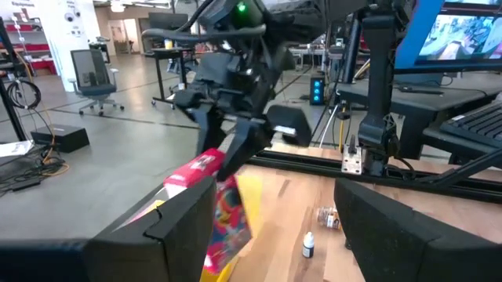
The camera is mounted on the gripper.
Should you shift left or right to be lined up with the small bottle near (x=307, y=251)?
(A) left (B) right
B
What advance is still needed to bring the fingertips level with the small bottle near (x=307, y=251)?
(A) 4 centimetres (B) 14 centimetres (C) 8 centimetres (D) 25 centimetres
D
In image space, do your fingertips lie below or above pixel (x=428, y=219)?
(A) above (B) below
A
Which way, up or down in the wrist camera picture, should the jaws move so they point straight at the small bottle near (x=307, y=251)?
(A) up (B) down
B
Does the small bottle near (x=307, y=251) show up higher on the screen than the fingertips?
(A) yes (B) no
B
